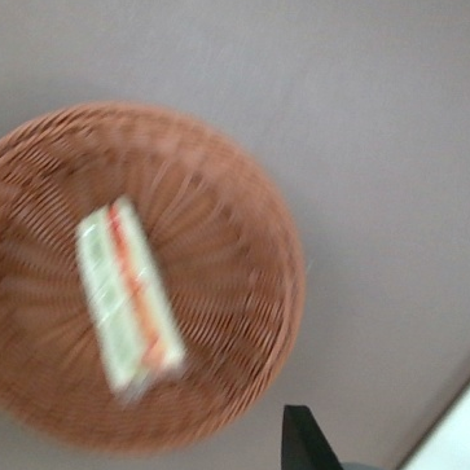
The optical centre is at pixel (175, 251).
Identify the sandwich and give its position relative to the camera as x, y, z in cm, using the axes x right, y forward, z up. -3.2, 35.0, -3.7
